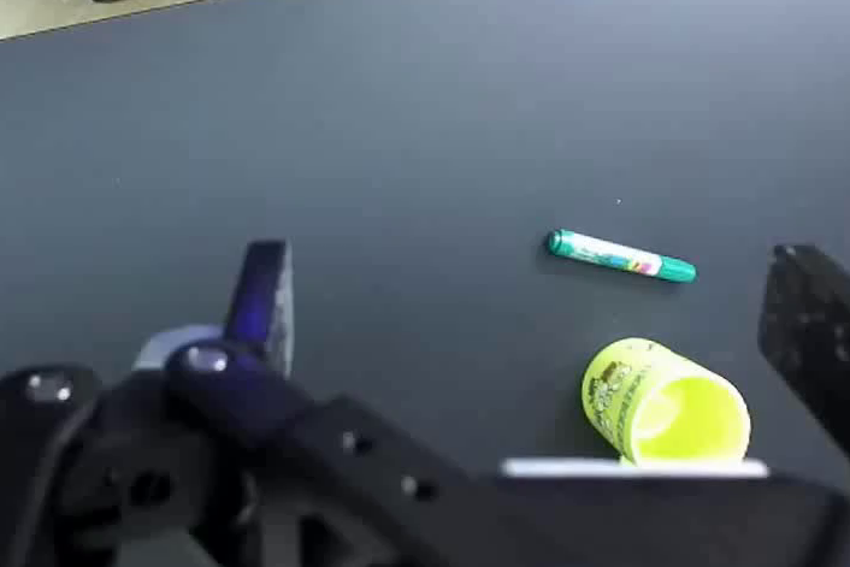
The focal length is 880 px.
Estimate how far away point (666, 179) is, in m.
0.693
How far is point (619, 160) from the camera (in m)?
0.687
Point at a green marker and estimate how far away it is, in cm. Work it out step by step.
Pixel: (595, 250)
Edges: (547, 239), (695, 276)
Size in the image = √((695 - 547)² + (276 - 239)²) = 153 px
True size ≈ 12.3 cm
Distance from the camera = focal length × true size / size in the image = 880 × 12.3 / 153 = 70.7 cm
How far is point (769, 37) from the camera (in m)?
0.696
